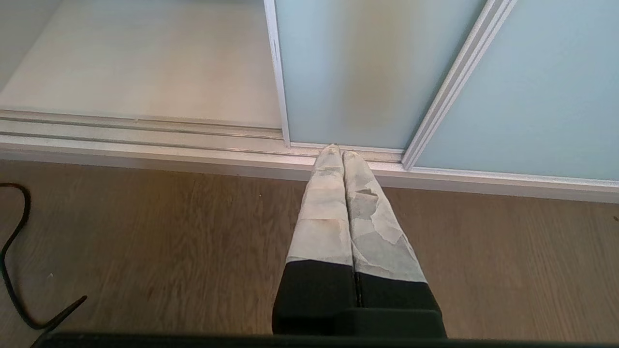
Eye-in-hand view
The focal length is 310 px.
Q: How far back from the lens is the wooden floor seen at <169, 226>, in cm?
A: 71.7 centimeters
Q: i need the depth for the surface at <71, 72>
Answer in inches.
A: 31.9 inches
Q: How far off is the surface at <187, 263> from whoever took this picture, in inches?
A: 26.9 inches
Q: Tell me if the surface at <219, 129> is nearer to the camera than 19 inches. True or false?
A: False
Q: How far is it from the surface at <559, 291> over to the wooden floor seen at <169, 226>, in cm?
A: 89.3 centimeters
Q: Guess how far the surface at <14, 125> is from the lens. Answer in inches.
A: 29.4 inches
